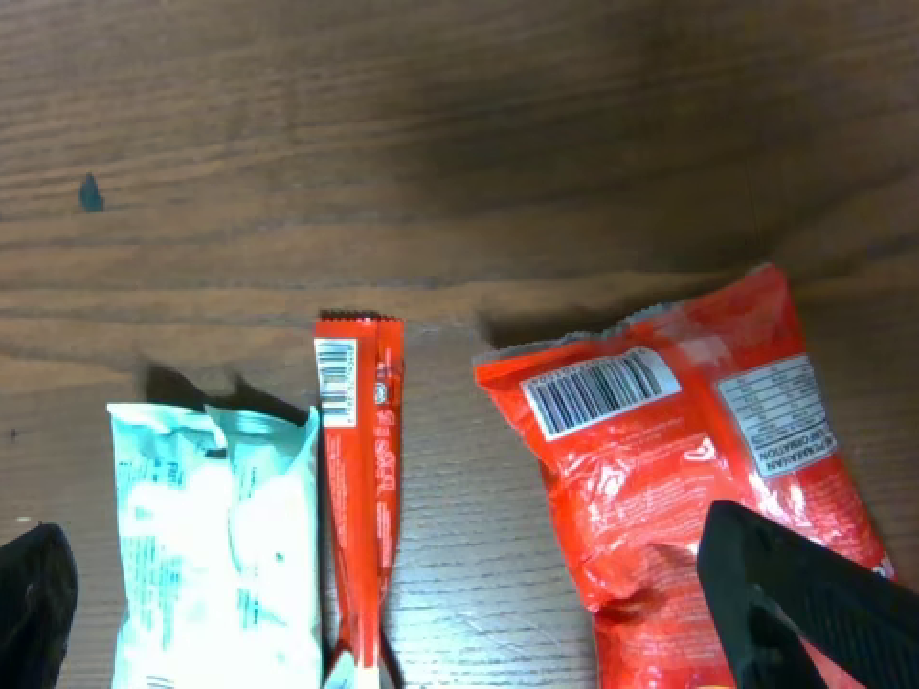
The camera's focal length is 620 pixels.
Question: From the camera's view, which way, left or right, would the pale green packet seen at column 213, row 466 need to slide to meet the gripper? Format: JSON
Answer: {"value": "right"}

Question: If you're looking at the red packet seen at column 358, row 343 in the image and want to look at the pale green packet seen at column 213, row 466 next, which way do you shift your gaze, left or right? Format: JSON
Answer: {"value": "left"}

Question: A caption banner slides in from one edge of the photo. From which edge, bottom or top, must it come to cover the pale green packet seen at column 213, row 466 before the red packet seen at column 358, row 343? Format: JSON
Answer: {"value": "bottom"}

